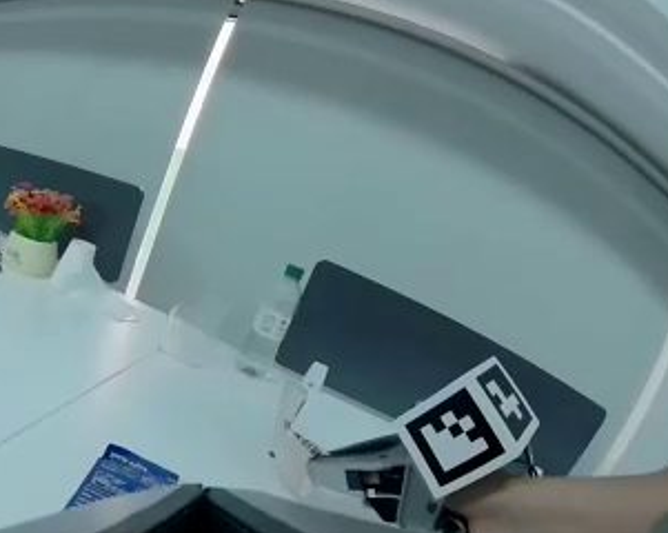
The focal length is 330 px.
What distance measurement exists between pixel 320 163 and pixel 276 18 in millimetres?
505

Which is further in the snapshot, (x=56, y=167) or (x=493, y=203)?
(x=493, y=203)

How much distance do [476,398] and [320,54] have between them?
3.459ft

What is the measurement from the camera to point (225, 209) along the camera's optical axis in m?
0.97

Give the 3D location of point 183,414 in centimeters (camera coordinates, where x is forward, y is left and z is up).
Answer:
(36.4, 18.1, -18.6)

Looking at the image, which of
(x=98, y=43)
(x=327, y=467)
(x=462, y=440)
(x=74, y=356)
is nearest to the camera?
(x=462, y=440)

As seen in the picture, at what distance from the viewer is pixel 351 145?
38.90 inches

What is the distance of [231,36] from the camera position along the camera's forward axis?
0.97 metres

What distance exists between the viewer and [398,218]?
993 millimetres

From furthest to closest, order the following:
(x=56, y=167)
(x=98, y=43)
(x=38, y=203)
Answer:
(x=98, y=43), (x=56, y=167), (x=38, y=203)

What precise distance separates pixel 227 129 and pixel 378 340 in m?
0.74

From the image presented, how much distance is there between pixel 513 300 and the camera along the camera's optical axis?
3.308 ft

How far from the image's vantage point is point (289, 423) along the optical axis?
33.1 centimetres

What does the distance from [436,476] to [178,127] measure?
42.95 inches

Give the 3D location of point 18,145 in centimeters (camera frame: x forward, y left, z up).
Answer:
(92.2, 116.4, 55.6)

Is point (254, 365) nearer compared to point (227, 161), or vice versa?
point (254, 365)

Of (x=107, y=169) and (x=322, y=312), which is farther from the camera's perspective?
(x=107, y=169)

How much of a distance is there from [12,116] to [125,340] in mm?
1280

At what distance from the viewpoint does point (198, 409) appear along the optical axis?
395 millimetres

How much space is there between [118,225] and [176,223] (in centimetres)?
31.9

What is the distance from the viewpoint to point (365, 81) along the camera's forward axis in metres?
0.99

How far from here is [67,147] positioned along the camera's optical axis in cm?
93.7

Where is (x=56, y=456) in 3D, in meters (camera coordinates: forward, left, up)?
(0.189, 0.228, -0.163)
